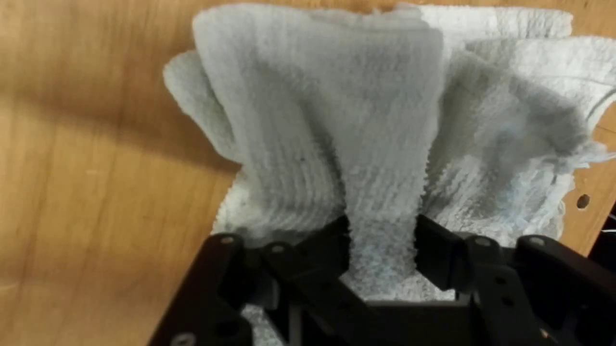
The distance separating the point at x=99, y=19 and the crumpled off-white cloth at x=385, y=96 is roughly 103 millimeters.
Measured in 3D, the distance from the point at x=358, y=76 to the point at x=327, y=37 is 17 millimeters.
The straight-line distance between the point at x=355, y=214 and the point at x=571, y=90 is 108 millimeters.
Seen from the camera, of the point at x=571, y=90 and the point at x=327, y=37 the further one is the point at x=571, y=90.
The vector from the point at x=537, y=69 to the point at x=449, y=252 has a length of 86 millimeters.
The range from the camera to the crumpled off-white cloth at x=385, y=96 is 128 millimeters.
The camera is separated from the point at x=355, y=214 by 133 millimeters.
